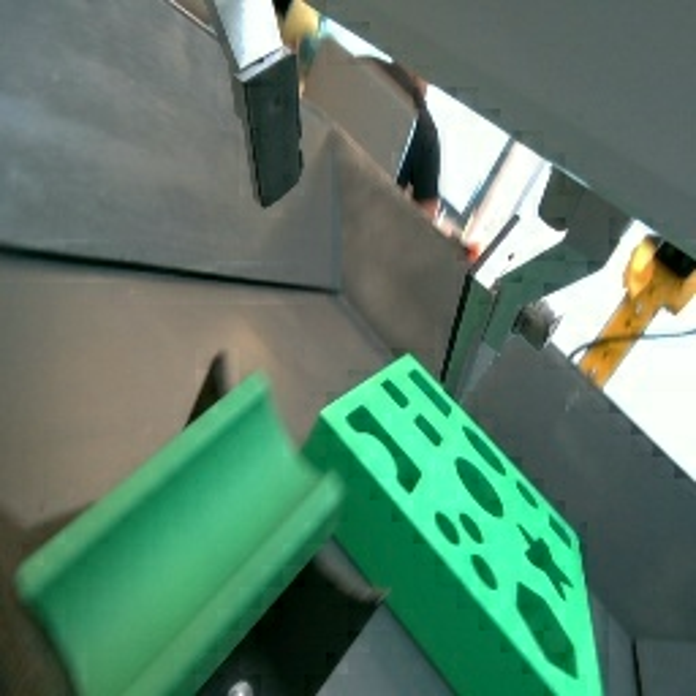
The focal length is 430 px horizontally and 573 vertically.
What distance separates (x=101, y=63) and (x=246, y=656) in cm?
36.2

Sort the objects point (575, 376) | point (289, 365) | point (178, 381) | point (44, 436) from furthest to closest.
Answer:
point (575, 376) > point (289, 365) > point (178, 381) > point (44, 436)

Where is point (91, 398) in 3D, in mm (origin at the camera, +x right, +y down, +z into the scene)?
(-150, 23, 254)

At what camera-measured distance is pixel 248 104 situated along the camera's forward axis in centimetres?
14.0

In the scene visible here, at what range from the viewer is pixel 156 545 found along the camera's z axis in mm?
164

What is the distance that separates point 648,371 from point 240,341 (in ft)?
7.379

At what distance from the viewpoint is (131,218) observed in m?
0.363

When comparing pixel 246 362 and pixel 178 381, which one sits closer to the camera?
pixel 178 381

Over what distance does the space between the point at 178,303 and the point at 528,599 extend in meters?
0.337

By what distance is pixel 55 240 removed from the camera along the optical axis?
309 millimetres

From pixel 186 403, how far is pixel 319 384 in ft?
0.529

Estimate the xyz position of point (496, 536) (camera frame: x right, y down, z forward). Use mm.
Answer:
(122, 111, 331)

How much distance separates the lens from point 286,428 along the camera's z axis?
353 millimetres

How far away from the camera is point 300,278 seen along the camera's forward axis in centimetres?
57.2

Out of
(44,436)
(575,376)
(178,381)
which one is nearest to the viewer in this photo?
(44,436)

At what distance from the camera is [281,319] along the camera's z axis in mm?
481

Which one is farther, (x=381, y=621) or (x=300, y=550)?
(x=381, y=621)

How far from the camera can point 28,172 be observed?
0.297 metres

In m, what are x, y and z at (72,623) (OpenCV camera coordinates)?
(-0.095, 0.073, 0.148)

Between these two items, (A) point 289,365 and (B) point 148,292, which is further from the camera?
(A) point 289,365

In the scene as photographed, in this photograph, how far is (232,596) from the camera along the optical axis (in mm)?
148

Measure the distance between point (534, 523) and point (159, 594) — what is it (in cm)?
34.7

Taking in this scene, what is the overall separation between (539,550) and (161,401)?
335mm
